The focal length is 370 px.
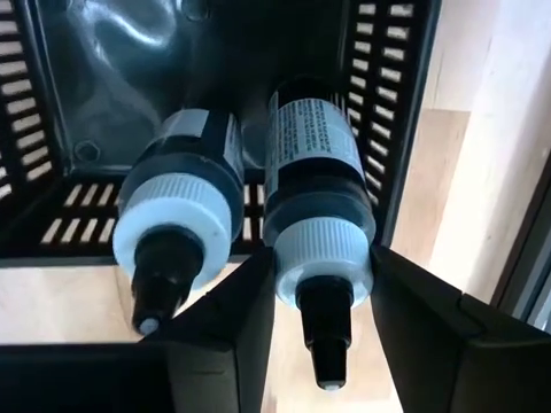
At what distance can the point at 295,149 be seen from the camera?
0.119m

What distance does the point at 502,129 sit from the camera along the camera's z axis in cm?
18.7

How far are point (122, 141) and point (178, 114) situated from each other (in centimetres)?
4.7

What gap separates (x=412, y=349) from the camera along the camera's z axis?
75 millimetres

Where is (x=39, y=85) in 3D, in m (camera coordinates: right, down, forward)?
(-0.095, -0.049, 0.154)

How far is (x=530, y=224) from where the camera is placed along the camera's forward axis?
0.211 meters

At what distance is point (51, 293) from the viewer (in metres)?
0.212

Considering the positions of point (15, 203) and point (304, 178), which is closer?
point (304, 178)

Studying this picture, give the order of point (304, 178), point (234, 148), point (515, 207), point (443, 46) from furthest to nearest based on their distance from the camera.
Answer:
1. point (515, 207)
2. point (443, 46)
3. point (234, 148)
4. point (304, 178)

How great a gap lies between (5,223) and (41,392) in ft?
0.439

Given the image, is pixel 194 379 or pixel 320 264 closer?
pixel 194 379

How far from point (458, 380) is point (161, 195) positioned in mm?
69

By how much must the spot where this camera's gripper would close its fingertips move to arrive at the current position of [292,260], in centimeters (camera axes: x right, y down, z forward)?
(-1.2, -0.4, -1.3)

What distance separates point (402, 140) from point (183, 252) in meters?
0.086

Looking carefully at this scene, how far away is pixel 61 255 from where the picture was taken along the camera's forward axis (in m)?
0.139

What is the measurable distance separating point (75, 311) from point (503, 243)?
0.849 ft

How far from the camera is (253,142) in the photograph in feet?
0.583

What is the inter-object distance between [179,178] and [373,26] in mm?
97

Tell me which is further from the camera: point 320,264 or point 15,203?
point 15,203

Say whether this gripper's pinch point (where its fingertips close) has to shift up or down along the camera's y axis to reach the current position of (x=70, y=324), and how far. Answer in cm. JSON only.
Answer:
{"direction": "down", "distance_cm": 5.1}

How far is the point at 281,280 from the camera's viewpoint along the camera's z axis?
0.316ft

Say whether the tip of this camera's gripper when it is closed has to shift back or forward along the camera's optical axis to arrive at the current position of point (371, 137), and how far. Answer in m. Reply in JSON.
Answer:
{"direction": "forward", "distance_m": 0.038}

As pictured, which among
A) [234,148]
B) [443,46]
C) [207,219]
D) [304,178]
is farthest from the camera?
[443,46]

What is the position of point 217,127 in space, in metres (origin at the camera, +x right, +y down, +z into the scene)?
(-0.020, -0.027, 0.131)

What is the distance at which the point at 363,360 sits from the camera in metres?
0.263

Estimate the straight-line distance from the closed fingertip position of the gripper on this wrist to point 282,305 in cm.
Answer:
13.1

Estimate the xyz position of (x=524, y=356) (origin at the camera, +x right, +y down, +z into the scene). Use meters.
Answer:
(0.031, 0.019, 0.045)
